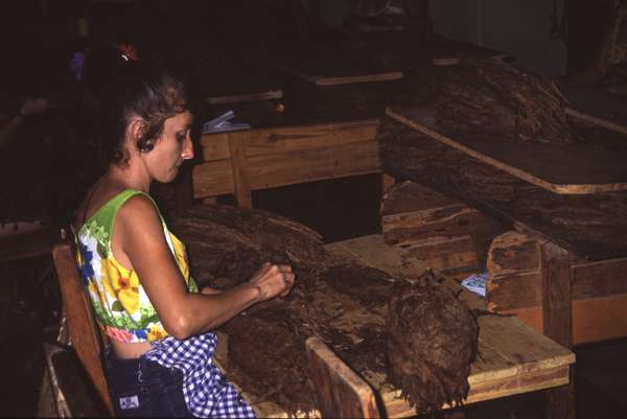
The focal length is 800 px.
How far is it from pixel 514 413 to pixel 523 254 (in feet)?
5.01

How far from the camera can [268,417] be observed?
2.48 meters

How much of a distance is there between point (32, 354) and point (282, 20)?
24.3 ft

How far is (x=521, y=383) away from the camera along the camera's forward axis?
275cm

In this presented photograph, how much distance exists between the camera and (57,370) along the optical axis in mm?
1822

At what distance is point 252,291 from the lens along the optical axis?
2826mm

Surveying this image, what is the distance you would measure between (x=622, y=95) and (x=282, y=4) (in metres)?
5.39

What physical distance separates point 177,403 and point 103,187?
0.78 meters

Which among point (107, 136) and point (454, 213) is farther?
point (454, 213)

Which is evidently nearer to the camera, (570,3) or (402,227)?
(402,227)

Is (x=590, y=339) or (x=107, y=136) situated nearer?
(x=107, y=136)

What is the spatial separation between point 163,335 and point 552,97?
2175 mm

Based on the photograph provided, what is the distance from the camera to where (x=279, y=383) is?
2641 mm

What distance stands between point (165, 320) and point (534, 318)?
1.70 m

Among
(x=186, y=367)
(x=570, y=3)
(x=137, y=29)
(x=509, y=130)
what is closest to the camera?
(x=186, y=367)

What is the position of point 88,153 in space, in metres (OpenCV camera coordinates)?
(-0.82, -0.21, 2.91)

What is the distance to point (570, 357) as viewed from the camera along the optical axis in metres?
2.78

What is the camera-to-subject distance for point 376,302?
3363 millimetres

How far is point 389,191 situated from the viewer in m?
4.44

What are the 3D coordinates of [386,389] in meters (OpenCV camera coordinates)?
(0.23, 0.58, 2.57)

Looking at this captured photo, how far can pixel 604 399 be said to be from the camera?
460 cm

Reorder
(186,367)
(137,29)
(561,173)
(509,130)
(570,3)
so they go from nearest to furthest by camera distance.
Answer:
1. (186,367)
2. (561,173)
3. (509,130)
4. (570,3)
5. (137,29)

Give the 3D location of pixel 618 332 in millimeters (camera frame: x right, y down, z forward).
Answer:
(1341, 543, 3525)
